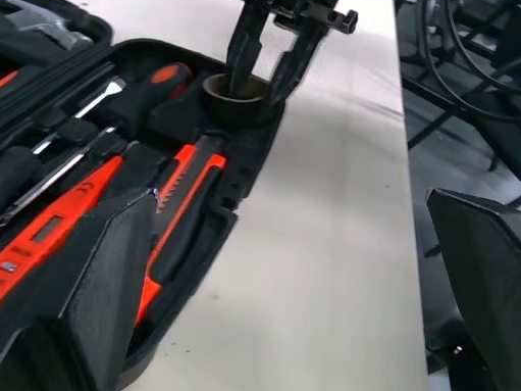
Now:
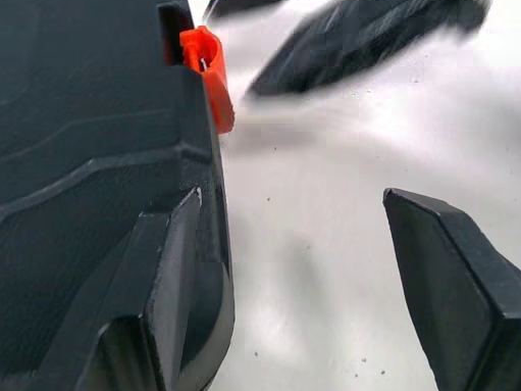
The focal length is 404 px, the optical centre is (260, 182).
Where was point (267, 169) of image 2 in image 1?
hidden
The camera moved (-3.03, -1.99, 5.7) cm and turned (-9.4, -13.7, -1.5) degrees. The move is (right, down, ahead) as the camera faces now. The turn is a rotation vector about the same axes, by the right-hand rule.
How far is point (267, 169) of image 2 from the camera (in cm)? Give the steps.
Same point in image 1: hidden, so can't triangulate
Depth ≈ 18.7 cm
